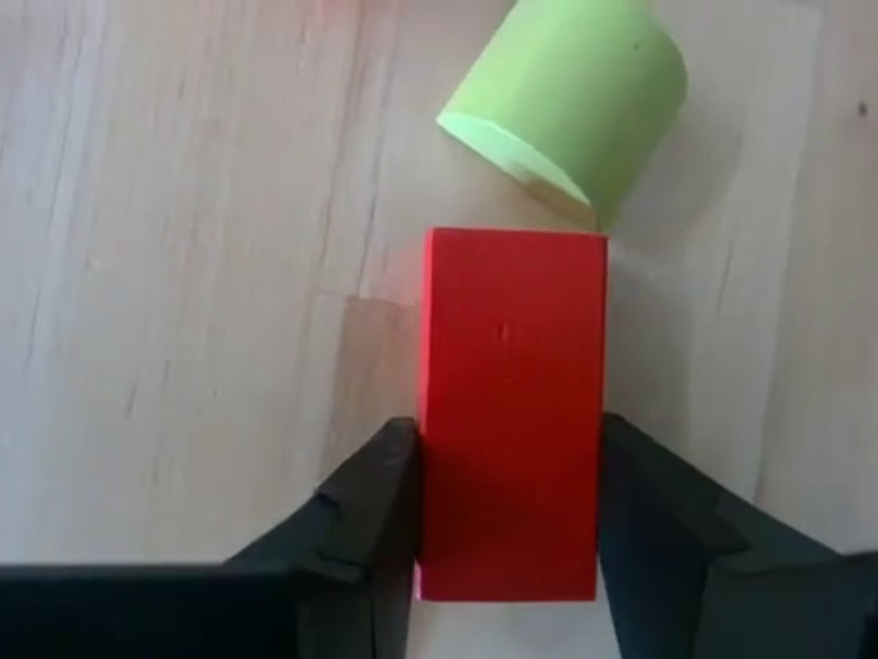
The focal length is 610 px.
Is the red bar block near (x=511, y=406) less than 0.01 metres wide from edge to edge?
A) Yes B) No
B
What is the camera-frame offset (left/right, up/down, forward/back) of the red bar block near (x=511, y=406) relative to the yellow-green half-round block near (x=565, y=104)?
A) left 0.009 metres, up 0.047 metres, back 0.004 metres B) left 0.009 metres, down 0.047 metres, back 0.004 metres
B
